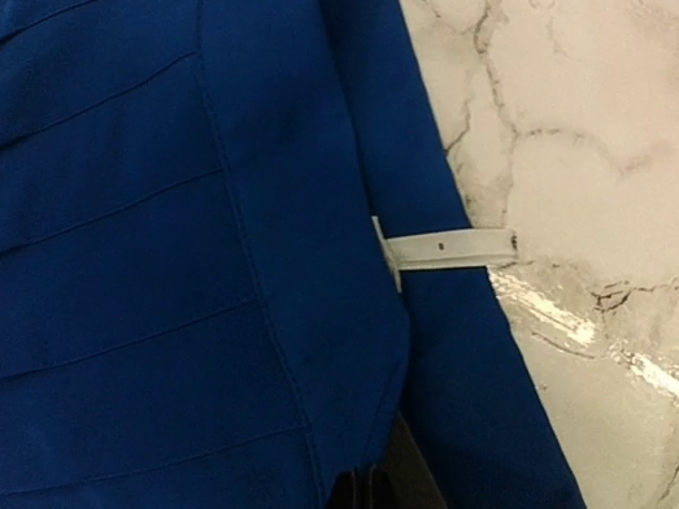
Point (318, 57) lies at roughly 5.1in from the camera.
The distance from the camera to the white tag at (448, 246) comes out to 4.8in.
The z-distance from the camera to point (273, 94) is 5.2in.
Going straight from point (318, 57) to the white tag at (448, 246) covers 2.8in.
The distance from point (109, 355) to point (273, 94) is 4.2in.
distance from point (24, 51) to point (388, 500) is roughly 8.4in
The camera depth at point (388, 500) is 3.0in.
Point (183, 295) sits 5.4in from the camera.
